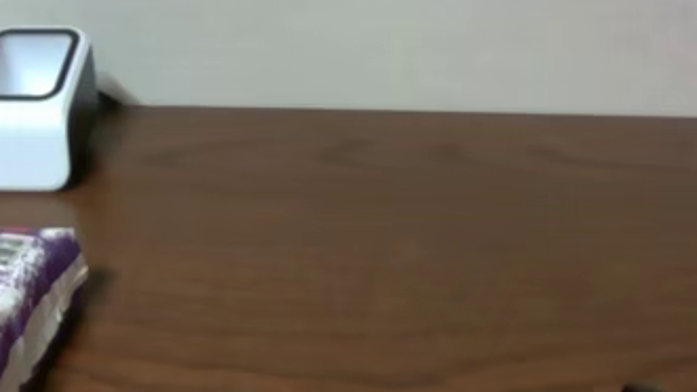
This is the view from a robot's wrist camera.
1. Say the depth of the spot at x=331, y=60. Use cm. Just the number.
58.6
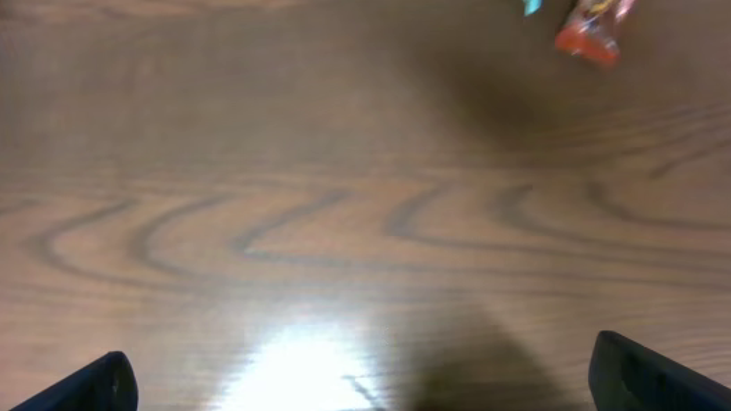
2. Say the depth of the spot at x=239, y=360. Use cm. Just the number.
38.2
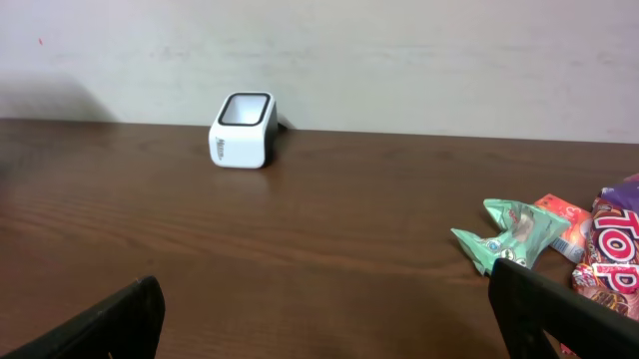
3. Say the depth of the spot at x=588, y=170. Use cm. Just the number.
47.4
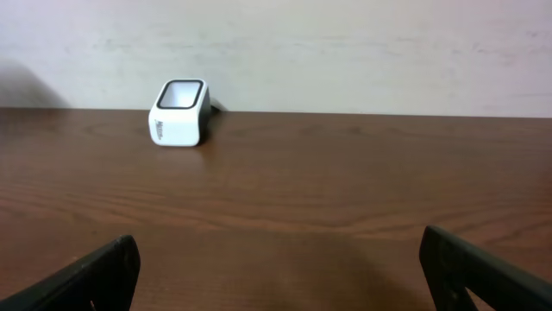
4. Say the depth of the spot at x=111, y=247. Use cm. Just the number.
8.2
